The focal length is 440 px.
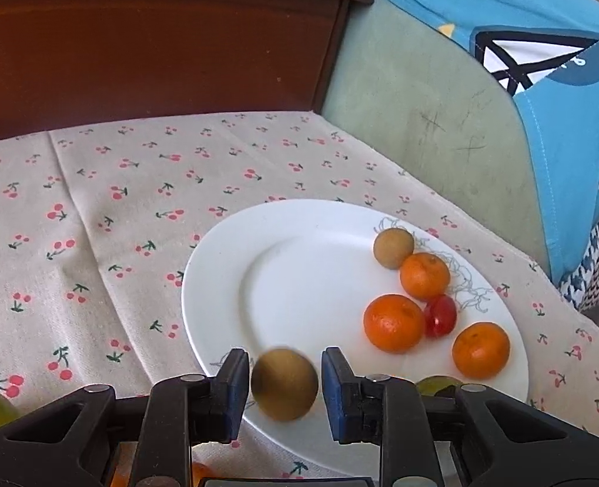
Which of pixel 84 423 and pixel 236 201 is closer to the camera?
pixel 84 423

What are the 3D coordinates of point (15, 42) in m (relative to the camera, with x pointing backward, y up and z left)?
(-0.275, 0.166, 0.229)

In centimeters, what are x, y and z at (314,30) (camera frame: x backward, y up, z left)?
(-42.6, 22.4, -1.6)

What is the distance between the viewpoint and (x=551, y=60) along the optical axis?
273 millimetres

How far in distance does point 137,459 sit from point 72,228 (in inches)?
8.10

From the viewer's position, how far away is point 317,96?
48.8 cm

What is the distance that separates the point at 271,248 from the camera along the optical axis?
266 mm

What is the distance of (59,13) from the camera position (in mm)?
281

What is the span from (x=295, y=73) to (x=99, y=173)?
0.823ft

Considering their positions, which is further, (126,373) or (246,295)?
(246,295)

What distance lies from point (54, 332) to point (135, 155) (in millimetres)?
174

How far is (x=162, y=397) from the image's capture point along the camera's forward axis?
0.090 m

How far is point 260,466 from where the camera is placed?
0.162 metres

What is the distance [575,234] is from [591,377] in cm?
11.3

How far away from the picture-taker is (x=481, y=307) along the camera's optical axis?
0.266 metres

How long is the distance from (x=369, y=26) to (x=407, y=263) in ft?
0.965

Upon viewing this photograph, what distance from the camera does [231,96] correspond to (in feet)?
1.398

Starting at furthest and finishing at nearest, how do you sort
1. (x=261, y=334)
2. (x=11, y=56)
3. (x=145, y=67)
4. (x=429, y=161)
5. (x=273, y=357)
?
1. (x=429, y=161)
2. (x=145, y=67)
3. (x=11, y=56)
4. (x=261, y=334)
5. (x=273, y=357)

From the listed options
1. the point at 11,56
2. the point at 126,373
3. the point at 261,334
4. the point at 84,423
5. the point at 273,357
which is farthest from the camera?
the point at 11,56

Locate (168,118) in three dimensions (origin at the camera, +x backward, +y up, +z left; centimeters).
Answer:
(-38.0, 11.5, 12.0)

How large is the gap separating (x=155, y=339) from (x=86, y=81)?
0.257m

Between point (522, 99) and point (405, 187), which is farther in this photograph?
point (405, 187)

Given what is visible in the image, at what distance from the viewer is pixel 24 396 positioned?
0.155 m
